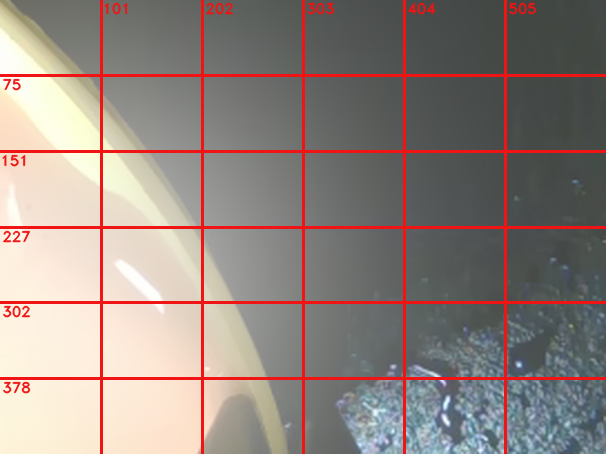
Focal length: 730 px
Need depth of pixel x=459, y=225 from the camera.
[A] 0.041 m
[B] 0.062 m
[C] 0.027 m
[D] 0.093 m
D
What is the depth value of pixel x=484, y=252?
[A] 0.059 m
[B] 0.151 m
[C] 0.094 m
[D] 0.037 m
C
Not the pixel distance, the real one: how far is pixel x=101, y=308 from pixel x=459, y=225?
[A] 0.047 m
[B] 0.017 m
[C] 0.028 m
A
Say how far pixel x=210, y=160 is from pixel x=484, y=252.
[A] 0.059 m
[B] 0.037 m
B
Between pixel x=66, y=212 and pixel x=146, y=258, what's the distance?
0.012 m.
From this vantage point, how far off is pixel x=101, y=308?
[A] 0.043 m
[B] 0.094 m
B
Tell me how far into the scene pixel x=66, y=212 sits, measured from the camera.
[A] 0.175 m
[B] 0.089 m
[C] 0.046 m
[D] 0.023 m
B
